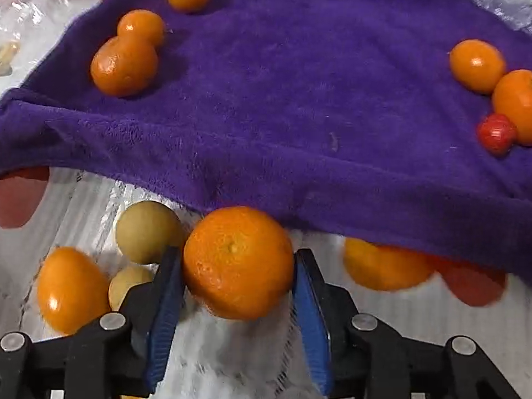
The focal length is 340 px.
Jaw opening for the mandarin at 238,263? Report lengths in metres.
0.036 m
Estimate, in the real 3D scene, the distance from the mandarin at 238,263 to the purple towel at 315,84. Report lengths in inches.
Around 4.8 in, point to point.
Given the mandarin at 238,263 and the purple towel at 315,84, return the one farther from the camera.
The purple towel sits farther back.
